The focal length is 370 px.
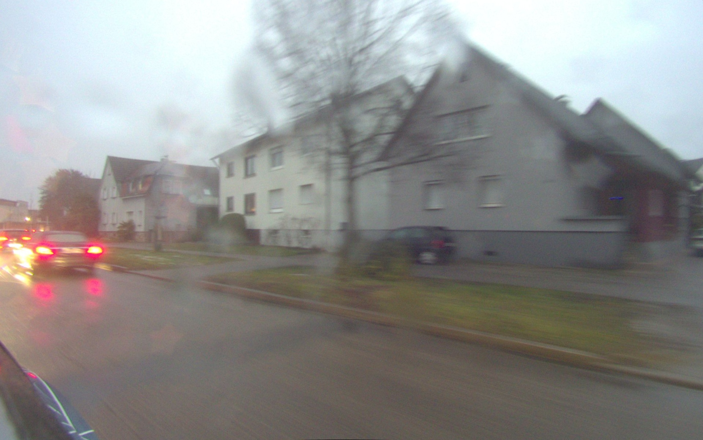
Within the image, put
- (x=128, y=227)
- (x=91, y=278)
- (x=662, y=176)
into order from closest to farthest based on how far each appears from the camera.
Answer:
(x=91, y=278) < (x=662, y=176) < (x=128, y=227)

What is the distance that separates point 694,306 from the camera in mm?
6501

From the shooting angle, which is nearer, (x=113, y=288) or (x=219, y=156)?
(x=113, y=288)

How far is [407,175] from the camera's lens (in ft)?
54.5

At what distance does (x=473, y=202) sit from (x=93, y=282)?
43.1ft

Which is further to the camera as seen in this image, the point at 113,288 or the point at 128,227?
the point at 128,227

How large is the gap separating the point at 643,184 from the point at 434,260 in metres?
8.60

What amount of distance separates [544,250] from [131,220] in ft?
127

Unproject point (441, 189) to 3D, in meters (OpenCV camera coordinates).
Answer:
(4.12, -1.25, 15.77)

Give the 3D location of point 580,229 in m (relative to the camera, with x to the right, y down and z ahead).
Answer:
(7.80, 0.36, 12.16)

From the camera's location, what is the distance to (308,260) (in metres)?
15.9

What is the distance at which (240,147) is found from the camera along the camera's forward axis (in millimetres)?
28262

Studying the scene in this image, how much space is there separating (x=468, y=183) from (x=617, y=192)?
6729 mm

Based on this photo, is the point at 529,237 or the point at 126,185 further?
the point at 126,185

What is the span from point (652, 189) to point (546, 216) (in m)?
5.28

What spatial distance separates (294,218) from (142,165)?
31512mm

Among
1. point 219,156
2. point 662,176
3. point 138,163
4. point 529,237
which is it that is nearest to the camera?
point 529,237

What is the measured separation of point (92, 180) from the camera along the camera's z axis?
7351 centimetres

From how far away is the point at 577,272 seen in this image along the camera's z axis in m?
11.5

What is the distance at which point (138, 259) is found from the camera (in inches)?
603

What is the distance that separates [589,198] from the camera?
48.2 feet

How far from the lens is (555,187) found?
41.7 feet

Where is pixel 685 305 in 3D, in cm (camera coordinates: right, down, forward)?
(616, 152, 662)
